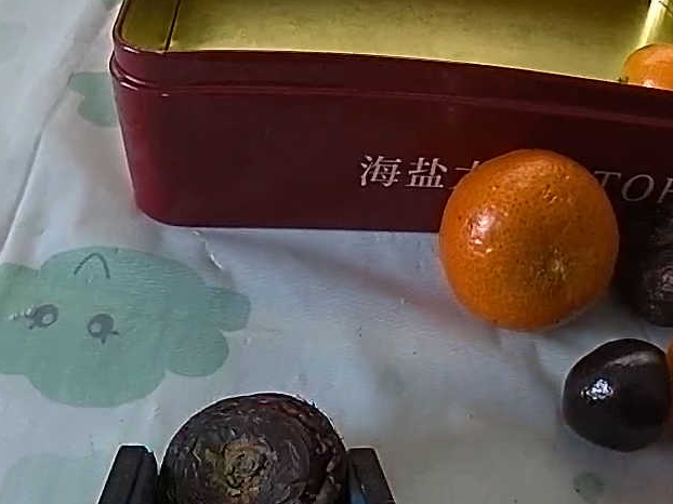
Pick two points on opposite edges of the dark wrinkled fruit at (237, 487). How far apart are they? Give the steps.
Physical size ≈ 3.2 cm
Edge pixels: (157, 487), (345, 487)
Apparent size = 345 - 157 = 188 px
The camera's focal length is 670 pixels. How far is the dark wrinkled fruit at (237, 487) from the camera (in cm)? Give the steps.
Depth = focal length · physical size / apparent size = 670 · 3.2 / 188 = 11.4 cm
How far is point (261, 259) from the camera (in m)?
0.165
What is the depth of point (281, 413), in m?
0.116
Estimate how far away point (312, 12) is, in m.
0.243
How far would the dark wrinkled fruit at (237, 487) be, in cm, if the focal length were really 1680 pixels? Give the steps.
Depth = focal length · physical size / apparent size = 1680 · 3.2 / 188 = 28.6 cm
